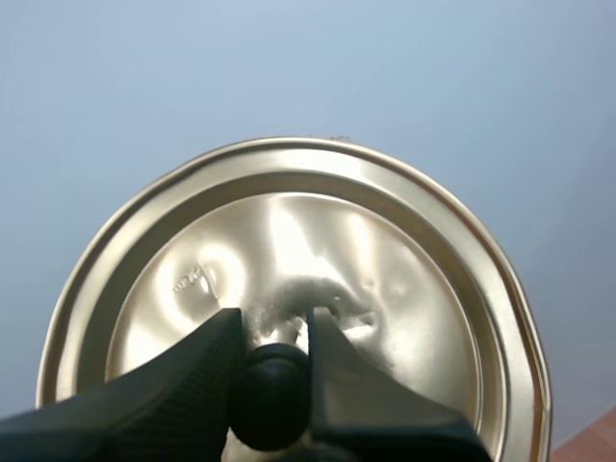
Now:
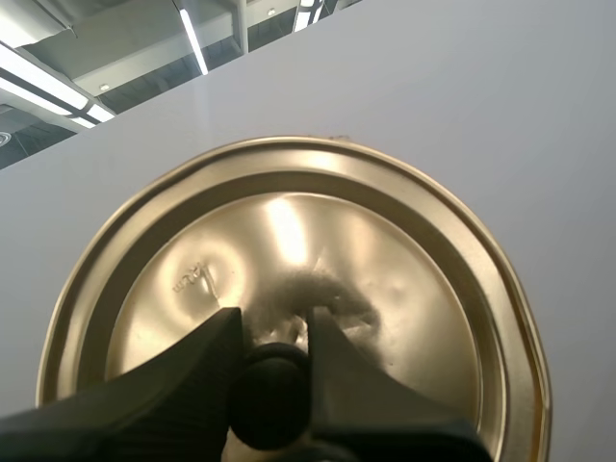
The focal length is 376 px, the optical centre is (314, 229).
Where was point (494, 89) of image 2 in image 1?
out of view
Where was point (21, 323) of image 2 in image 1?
out of view
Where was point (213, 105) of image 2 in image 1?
out of view
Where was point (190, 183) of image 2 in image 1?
moved
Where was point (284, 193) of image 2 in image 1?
moved
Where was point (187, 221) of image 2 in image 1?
moved
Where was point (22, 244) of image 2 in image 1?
out of view
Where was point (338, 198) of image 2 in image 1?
moved
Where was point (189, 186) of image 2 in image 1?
moved
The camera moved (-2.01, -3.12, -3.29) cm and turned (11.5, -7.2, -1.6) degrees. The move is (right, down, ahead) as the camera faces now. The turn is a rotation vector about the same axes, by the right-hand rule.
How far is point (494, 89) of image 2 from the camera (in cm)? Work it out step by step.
Same point in image 1: out of view, so can't triangulate
Estimated depth ~ 28.3 cm
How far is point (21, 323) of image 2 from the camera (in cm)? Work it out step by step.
Same point in image 1: out of view, so can't triangulate
Estimated depth ~ 23.3 cm
